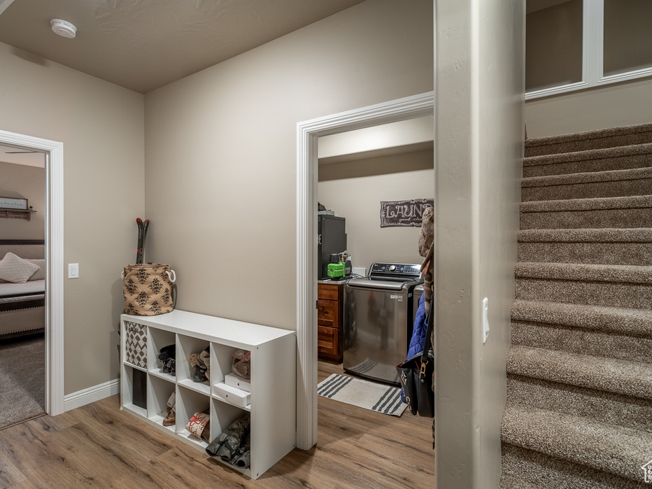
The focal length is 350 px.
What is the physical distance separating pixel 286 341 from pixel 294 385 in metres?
0.32

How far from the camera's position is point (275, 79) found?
2.40 m

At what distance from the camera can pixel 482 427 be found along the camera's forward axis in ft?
2.97

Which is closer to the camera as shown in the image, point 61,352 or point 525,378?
point 525,378

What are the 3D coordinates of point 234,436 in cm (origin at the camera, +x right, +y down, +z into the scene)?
(-56, 117, 209)

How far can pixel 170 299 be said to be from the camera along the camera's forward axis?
2849 millimetres

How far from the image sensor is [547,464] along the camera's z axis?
1209 millimetres

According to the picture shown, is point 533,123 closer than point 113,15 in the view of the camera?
No

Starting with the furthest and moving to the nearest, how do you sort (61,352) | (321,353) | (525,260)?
(321,353)
(61,352)
(525,260)

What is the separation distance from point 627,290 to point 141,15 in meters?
2.97

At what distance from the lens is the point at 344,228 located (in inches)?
176

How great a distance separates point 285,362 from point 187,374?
2.47 ft

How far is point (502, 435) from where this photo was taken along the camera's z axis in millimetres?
1244

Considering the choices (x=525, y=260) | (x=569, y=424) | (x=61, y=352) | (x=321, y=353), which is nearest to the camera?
(x=569, y=424)

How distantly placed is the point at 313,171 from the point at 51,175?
2.03m

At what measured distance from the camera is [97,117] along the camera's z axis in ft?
9.36

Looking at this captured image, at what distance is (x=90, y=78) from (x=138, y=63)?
53cm

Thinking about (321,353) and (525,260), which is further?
(321,353)

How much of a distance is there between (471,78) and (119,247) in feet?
10.3

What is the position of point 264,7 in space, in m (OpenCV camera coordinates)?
(-0.36, -1.40, 2.03)

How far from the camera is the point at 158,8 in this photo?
2.00m

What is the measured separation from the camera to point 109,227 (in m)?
2.94

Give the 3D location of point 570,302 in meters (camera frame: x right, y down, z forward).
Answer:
(1.16, 0.28, 1.70)
